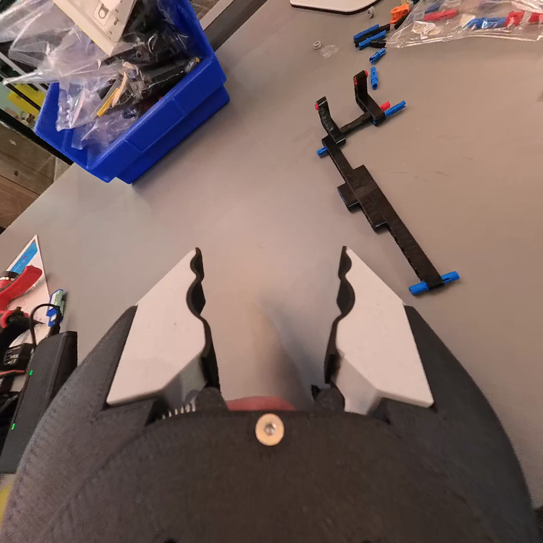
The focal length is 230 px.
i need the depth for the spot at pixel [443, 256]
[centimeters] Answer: I'd say 13.2 cm.
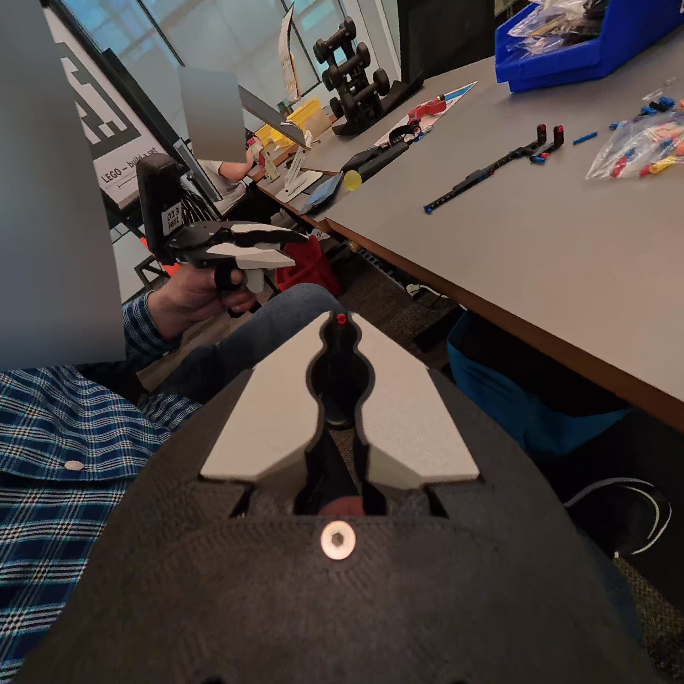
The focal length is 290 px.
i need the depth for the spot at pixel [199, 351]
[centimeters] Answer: I'd say 49.7 cm.
